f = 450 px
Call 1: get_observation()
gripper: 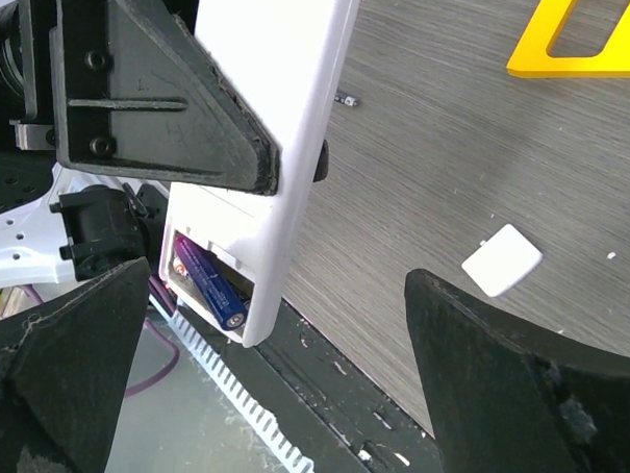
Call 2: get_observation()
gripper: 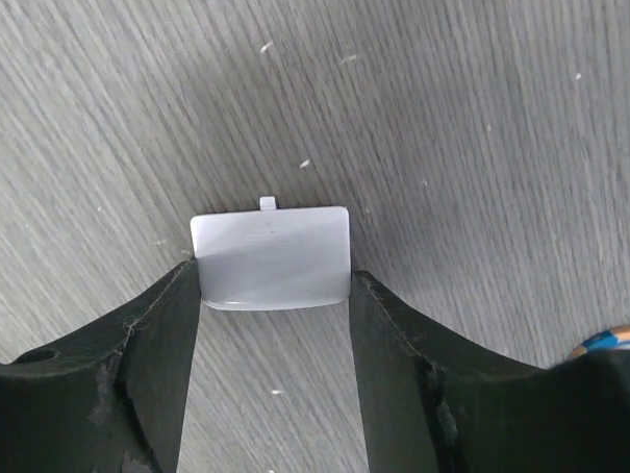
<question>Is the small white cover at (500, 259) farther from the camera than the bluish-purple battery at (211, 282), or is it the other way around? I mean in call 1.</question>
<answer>The small white cover is deeper.</answer>
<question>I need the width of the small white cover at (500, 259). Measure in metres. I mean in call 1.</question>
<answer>roughly 0.049 m</answer>
